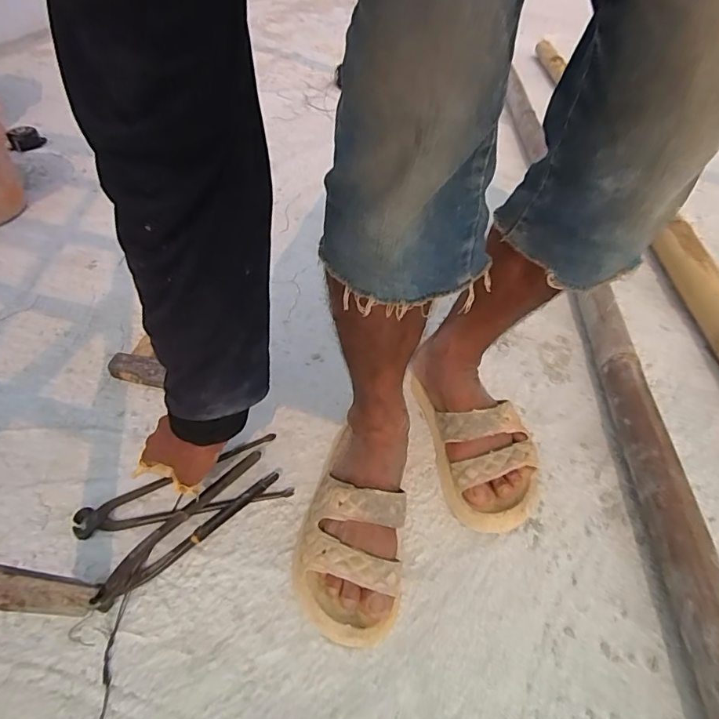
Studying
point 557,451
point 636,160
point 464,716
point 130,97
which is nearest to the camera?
point 130,97

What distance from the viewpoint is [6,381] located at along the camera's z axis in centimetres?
70.4

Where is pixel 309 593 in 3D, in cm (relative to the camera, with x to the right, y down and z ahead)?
(-5.0, 23.2, 47.7)

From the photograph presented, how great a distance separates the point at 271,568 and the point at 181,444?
174 mm

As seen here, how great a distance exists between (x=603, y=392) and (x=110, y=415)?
0.690 m

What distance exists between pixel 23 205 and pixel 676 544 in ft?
4.218

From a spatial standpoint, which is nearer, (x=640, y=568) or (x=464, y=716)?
(x=464, y=716)

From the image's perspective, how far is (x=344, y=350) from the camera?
471mm

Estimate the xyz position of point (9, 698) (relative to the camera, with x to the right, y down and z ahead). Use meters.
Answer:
(-0.323, 0.312, 0.441)

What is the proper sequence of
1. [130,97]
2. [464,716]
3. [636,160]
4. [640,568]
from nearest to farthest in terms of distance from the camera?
[130,97] < [636,160] < [464,716] < [640,568]

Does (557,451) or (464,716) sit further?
(557,451)

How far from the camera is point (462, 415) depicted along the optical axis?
574 mm

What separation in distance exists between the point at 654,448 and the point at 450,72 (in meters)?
0.510

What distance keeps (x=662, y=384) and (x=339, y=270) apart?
58.3 centimetres

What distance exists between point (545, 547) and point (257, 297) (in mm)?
424

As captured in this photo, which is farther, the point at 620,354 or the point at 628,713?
the point at 620,354

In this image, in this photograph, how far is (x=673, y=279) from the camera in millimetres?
823

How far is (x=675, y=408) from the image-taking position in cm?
68.2

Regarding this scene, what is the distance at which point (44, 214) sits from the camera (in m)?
1.025

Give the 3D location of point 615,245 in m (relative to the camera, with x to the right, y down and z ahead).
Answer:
(0.202, -0.091, 0.382)

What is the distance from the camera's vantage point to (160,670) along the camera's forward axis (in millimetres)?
458

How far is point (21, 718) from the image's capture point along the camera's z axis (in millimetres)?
431

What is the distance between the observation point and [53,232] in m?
0.981
